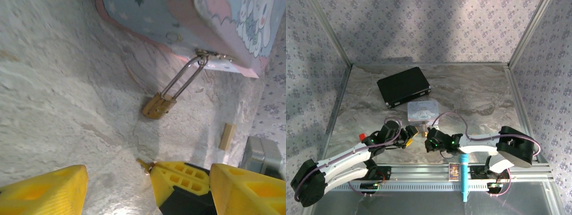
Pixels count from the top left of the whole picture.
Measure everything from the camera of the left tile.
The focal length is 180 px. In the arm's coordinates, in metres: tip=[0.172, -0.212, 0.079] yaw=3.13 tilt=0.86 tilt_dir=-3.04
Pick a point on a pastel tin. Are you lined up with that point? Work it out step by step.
Pastel tin: pixel (178, 23)
Where the gripper would land if lowered straight down: (80, 132)
Gap right in the image ≈ 0.038 m
Gap up in the image ≈ 0.074 m
Image right, in the arm's axes = (cos(yaw), sin(yaw)) = (cos(3.13), sin(3.13)) = (-1.000, 0.012)
Image up, in the arm's axes = (-sin(yaw), cos(yaw)) = (-0.012, -1.000)
Move = gap right × image right + gap up × image up = 0.038 × (-1.000, 0.012) + 0.074 × (-0.012, -1.000) = (-0.039, -0.074) m
Target = tip + move = (0.172, -0.212) + (-0.039, -0.074) = (0.133, -0.286) m
Length of the move = √((-0.039)² + (-0.074)²) = 0.084 m
Lined up (within 0.02 m)? 0.084 ≥ 0.02, so no
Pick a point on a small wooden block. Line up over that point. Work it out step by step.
Small wooden block: pixel (227, 136)
Where the gripper would land if lowered straight down: (80, 132)
Gap right in the image ≈ 0.323 m
Gap up in the image ≈ -0.138 m
Image right, in the arm's axes = (cos(yaw), sin(yaw)) = (cos(3.13), sin(3.13)) = (-1.000, 0.012)
Image up, in the arm's axes = (-sin(yaw), cos(yaw)) = (-0.012, -1.000)
Move = gap right × image right + gap up × image up = 0.323 × (-1.000, 0.012) + (-0.138) × (-0.012, -1.000) = (-0.321, 0.142) m
Target = tip + move = (0.172, -0.212) + (-0.321, 0.142) = (-0.149, -0.070) m
Length of the move = √((-0.321)² + 0.142²) = 0.351 m
Already lined up (within 0.02 m)? 0.351 ≥ 0.02, so no
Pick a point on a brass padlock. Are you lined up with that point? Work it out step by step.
Brass padlock: pixel (158, 105)
Where the gripper would land if lowered straight down: (80, 132)
Gap right in the image ≈ 0.070 m
Gap up in the image ≈ 0.007 m
Image right, in the arm's axes = (cos(yaw), sin(yaw)) = (cos(3.13), sin(3.13)) = (-1.000, 0.012)
Image up, in the arm's axes = (-sin(yaw), cos(yaw)) = (-0.012, -1.000)
Move = gap right × image right + gap up × image up = 0.070 × (-1.000, 0.012) + 0.007 × (-0.012, -1.000) = (-0.070, -0.006) m
Target = tip + move = (0.172, -0.212) + (-0.070, -0.006) = (0.102, -0.218) m
Length of the move = √((-0.070)² + (-0.006)²) = 0.070 m
Lined up (within 0.02 m)? 0.070 ≥ 0.02, so no
